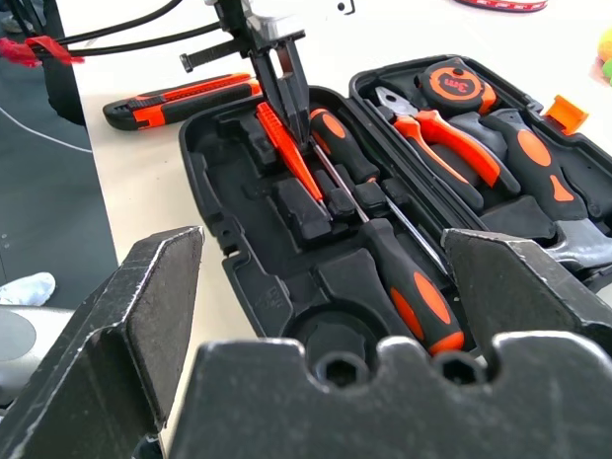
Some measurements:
### Given the spot at [296, 265] and the slim orange screwdriver at [288, 150], return the one farther from the camera.
the slim orange screwdriver at [288, 150]

### Which of the spot at [243, 162] and the spot at [279, 31] is at the front, depth-wise?
the spot at [279, 31]

### Need depth of the spot at [512, 213] from the camera. Report lengths in cm.
24.7 cm

### Is it more than 20 cm from the camera to the tape measure at [455, 87]? Reply YES or NO.
YES

### Does the spot at [185, 210] appear closer to the camera than the spot at [479, 105] in this picture? Reply YES or NO.
YES

### What is the distance between the slim orange screwdriver at [288, 150] and the tape measure at [455, 87], measured point to point in cm?
16.0 cm

### Give the 3D distance separating the spot at [296, 265] and the spot at [279, 31]. Report lengths in cm.
14.0 cm

### What's the camera depth reading for the spot at [278, 92] in cm?
26.7 cm

